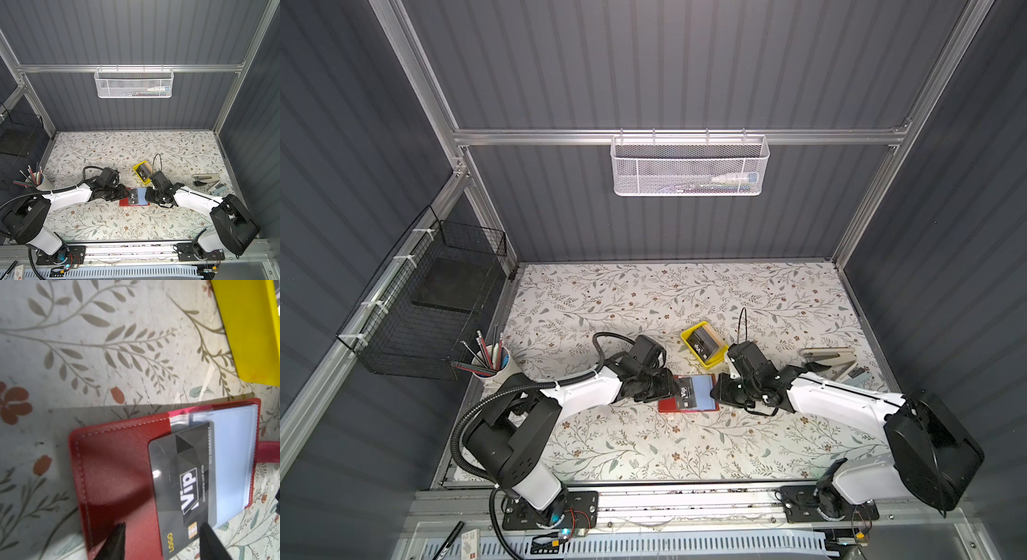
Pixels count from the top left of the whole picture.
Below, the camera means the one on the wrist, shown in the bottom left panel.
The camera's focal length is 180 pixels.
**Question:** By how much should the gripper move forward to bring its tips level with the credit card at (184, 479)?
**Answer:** Approx. 2.7 centimeters.

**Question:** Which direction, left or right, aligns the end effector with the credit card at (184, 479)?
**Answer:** Right.

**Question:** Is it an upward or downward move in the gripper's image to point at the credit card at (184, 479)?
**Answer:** Up.

